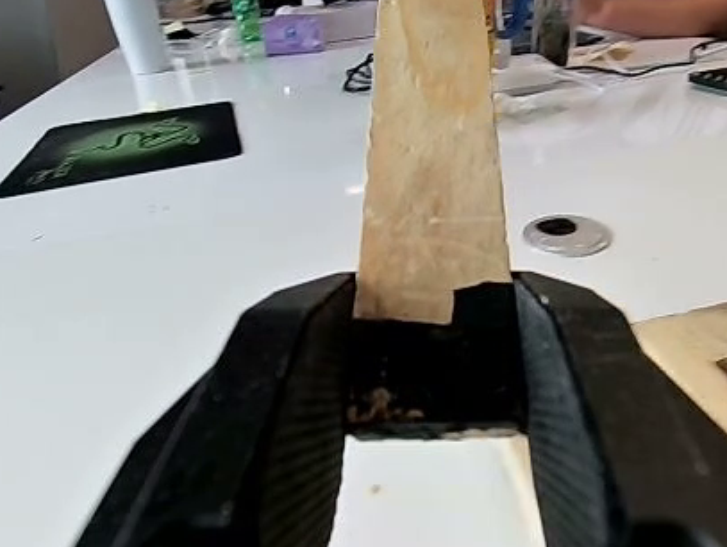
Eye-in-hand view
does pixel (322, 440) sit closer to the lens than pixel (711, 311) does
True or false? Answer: true
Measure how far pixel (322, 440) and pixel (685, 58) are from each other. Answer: 918mm
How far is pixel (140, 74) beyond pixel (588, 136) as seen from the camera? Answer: 583mm
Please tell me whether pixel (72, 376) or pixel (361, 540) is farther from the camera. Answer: pixel (72, 376)
